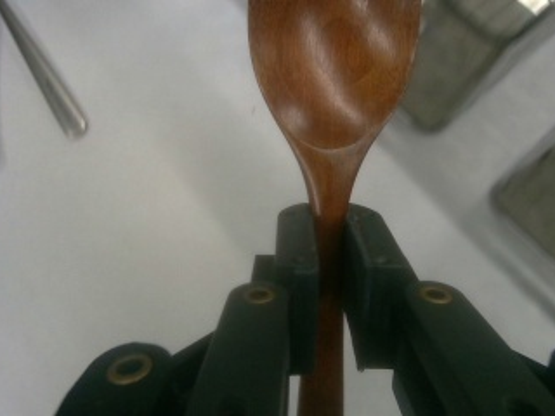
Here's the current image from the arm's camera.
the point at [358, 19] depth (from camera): 7.4cm
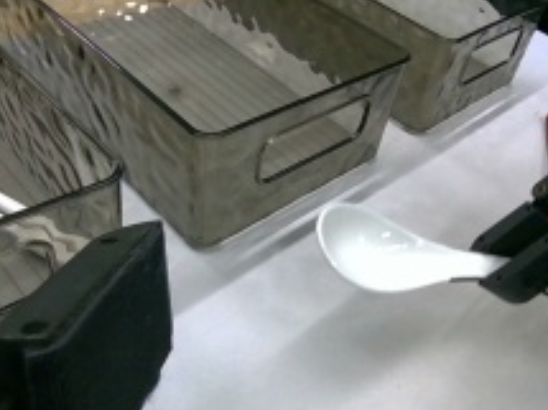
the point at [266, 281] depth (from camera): 28.6cm
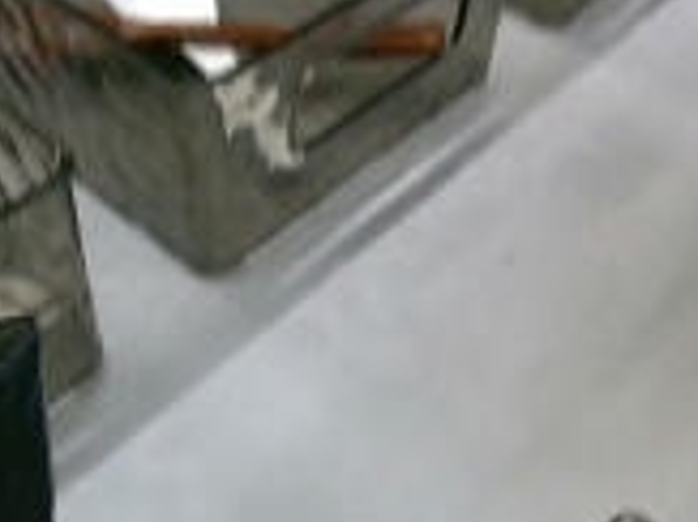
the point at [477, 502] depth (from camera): 24.4cm
